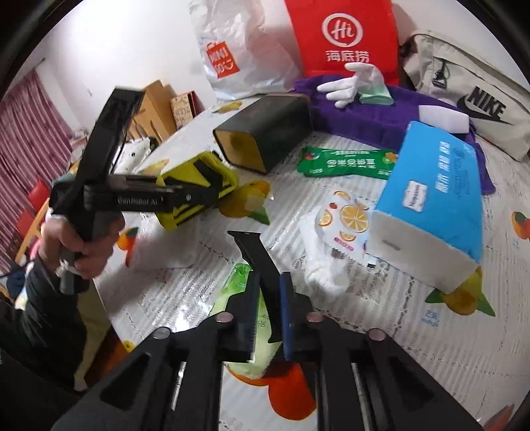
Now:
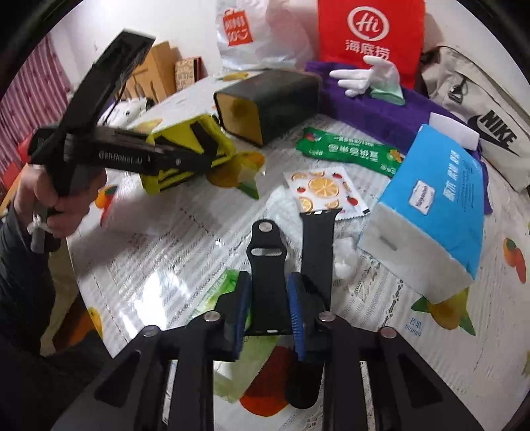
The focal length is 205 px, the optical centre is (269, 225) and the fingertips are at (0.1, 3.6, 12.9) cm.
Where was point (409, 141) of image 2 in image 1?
[400, 141]
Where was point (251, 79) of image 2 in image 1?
[245, 110]
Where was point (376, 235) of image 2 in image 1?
[379, 240]
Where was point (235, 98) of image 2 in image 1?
[232, 133]
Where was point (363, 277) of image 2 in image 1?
[374, 280]
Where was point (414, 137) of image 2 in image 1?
[403, 137]
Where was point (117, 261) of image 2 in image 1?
[146, 296]
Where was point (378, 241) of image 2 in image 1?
[382, 244]
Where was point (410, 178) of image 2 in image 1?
[402, 180]
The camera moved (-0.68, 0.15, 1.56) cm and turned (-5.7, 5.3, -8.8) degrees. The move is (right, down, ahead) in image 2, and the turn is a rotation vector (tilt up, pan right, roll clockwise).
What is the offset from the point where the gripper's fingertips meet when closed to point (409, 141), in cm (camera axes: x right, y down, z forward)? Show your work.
In image 1: (400, 141)
Lens distortion: too large to triangulate
Depth by eye: about 18.6 cm
Right of the camera: about 16.7 cm
Down from the camera: about -10.1 cm
From the fingertips = (right, down, depth) - fingertips = (16.7, -10.1, 18.6) - (0.1, 3.6, 12.9) = (16.6, -13.7, 5.7) cm
Between the fingers? no
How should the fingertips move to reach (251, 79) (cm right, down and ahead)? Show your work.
In image 1: (245, 110)
Lens distortion: too large to triangulate
Depth by eye: about 20.8 cm
Right of the camera: about -2.3 cm
Down from the camera: about -18.3 cm
From the fingertips = (right, down, depth) - fingertips = (-2.3, -18.3, 20.8) - (0.1, 3.6, 12.9) = (-2.4, -21.9, 7.9) cm
Between the fingers? no
